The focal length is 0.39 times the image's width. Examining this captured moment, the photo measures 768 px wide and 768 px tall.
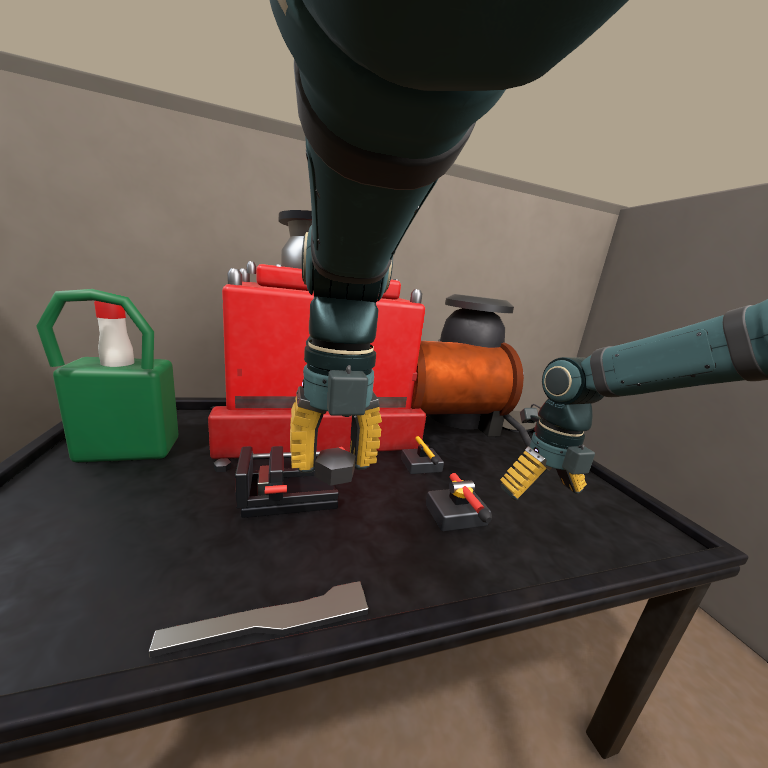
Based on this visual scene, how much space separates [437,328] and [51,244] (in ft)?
5.747

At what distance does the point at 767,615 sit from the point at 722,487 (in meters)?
0.507

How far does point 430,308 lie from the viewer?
183.0cm

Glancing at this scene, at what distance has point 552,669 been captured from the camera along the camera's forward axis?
1233 mm

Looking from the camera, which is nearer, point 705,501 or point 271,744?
point 271,744

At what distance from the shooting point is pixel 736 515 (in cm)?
144.4

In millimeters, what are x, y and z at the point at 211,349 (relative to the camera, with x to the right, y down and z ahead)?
(-839, -168, 1582)

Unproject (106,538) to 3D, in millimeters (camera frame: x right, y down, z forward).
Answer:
(-549, 306, 643)

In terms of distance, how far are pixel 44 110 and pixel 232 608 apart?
178.7cm

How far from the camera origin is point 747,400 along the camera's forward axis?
1417mm

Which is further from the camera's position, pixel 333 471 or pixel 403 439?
pixel 403 439

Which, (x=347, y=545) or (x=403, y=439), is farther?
(x=403, y=439)

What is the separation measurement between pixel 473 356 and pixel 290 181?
3.701 ft

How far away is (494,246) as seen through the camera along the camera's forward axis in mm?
1819

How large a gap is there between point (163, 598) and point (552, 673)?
141.0 cm

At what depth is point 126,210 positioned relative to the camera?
132.6 centimetres

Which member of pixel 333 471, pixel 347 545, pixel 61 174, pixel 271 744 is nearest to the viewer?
pixel 333 471

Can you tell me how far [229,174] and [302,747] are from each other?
2.047 m

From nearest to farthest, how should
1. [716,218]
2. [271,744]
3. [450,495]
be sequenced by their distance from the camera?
[450,495] → [271,744] → [716,218]

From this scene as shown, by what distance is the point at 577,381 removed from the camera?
44.8 cm

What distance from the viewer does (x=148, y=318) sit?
4.814 ft

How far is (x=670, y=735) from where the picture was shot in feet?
3.544

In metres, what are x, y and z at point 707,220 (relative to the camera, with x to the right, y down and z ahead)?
(1.554, -0.785, 1.562)
